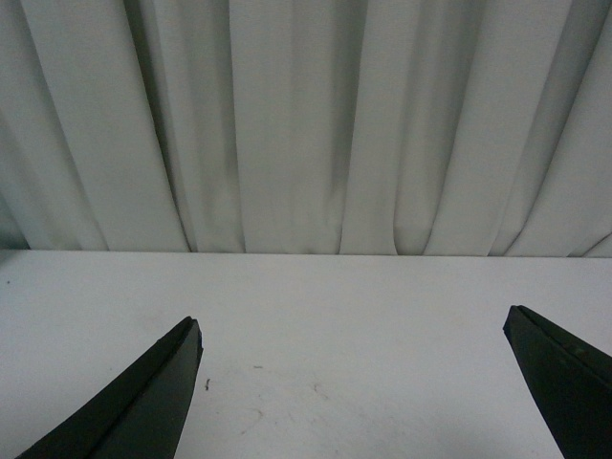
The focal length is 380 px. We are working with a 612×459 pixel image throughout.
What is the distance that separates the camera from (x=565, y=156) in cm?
46.1

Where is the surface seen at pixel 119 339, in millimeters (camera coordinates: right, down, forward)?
(-222, 126, 449)

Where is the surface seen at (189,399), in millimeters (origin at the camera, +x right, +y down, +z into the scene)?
(-28, 40, 92)

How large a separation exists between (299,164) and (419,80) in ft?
0.564

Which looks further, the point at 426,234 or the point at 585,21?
the point at 426,234

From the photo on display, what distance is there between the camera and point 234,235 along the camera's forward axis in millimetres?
576

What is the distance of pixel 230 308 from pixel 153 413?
42.7 cm

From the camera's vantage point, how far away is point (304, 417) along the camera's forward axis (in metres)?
0.362

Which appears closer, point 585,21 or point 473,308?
point 585,21

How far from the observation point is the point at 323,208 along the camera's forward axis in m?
0.536

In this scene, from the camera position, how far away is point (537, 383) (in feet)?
0.293

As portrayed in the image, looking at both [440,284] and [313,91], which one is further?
[440,284]

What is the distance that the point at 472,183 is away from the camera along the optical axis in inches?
18.99

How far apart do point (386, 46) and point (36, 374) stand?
0.510 m

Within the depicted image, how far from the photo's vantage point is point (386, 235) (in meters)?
0.556

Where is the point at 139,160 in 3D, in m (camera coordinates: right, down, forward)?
(-0.217, -0.096, 0.491)

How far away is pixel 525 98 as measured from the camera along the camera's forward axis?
0.412m

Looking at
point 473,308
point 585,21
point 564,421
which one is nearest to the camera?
point 564,421

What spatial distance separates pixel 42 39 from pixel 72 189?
201 millimetres

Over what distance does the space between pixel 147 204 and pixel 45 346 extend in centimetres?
21.4

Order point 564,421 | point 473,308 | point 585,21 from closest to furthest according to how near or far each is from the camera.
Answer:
point 564,421 → point 585,21 → point 473,308

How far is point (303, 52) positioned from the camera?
16.10 inches

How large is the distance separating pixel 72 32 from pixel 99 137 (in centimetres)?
11.7
